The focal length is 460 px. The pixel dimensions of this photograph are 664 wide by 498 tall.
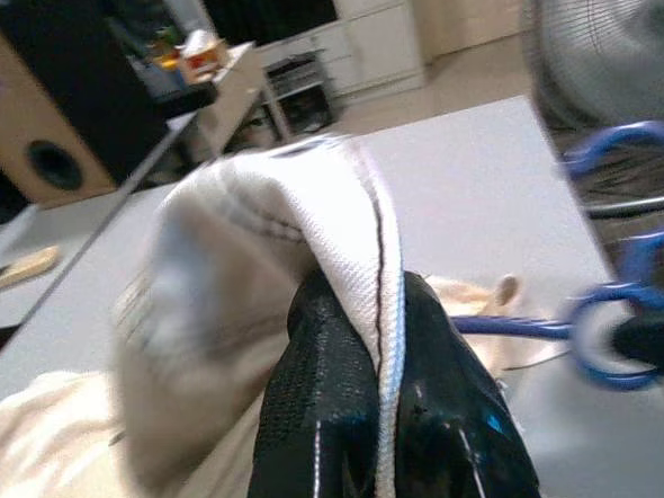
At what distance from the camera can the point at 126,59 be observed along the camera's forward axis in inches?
36.61

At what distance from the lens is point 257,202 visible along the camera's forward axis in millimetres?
82

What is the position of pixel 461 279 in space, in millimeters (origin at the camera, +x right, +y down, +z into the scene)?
(117, 28, 412)

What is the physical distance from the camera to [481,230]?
0.457 m

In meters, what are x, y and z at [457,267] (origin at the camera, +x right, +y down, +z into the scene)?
(0.116, 0.018, 0.426)

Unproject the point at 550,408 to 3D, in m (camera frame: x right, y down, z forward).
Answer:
(0.140, 0.102, 0.292)

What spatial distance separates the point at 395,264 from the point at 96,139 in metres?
0.911

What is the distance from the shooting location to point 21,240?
834mm

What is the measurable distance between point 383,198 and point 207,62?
1399mm

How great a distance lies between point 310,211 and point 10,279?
2.701 feet

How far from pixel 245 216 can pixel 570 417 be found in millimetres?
281

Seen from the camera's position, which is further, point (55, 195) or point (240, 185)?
point (55, 195)

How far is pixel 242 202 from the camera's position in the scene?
0.083m

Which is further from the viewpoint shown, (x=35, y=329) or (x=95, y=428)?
(x=35, y=329)

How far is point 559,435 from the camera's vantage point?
0.279 meters

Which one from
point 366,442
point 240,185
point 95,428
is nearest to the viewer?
point 366,442

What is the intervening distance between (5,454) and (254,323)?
445 millimetres

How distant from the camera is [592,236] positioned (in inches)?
16.01

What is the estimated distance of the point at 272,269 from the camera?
0.304ft

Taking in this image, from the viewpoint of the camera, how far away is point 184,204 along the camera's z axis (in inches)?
3.43

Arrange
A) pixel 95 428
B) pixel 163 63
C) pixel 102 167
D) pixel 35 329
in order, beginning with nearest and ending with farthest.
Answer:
pixel 95 428 → pixel 35 329 → pixel 102 167 → pixel 163 63

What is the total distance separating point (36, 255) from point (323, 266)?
835 mm

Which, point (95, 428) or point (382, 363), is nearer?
point (382, 363)
